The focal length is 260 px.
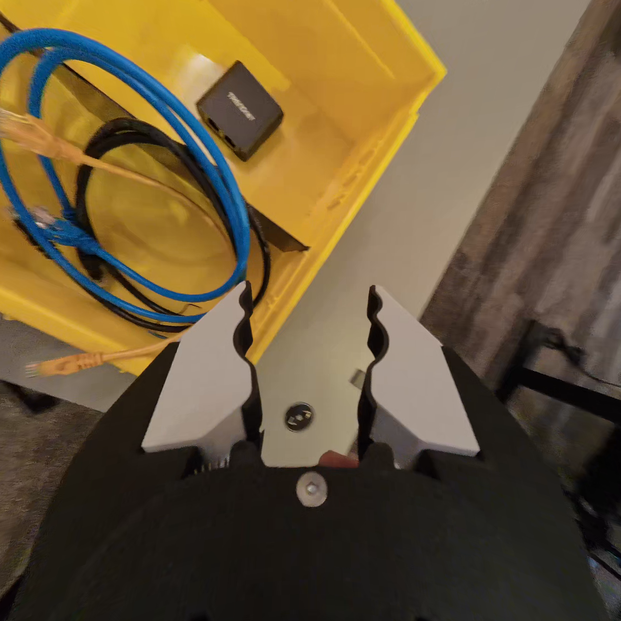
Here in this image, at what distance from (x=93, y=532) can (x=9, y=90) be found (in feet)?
0.797

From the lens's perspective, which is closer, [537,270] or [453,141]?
[453,141]

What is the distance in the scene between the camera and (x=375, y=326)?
0.339ft

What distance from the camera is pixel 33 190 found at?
0.656 ft

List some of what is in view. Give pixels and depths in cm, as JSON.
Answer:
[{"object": "switch", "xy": [240, 110], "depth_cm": 21.3}, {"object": "yellow bin", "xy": [396, 141], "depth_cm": 16.9}]

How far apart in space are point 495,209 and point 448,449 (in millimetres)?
1432

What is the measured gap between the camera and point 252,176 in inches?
9.57

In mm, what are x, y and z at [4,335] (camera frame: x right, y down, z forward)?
(-248, 21, 211)

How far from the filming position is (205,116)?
213mm

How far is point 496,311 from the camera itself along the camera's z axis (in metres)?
1.240

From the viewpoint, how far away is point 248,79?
0.212 meters

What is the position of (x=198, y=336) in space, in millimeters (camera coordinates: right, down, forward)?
(-40, 9, 93)

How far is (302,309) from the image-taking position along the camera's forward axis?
274 millimetres

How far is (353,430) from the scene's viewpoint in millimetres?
309

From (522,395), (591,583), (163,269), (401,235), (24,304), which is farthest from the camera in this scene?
(522,395)

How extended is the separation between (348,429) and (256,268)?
0.697ft

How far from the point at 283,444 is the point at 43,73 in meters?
0.330

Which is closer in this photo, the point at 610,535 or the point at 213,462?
the point at 213,462
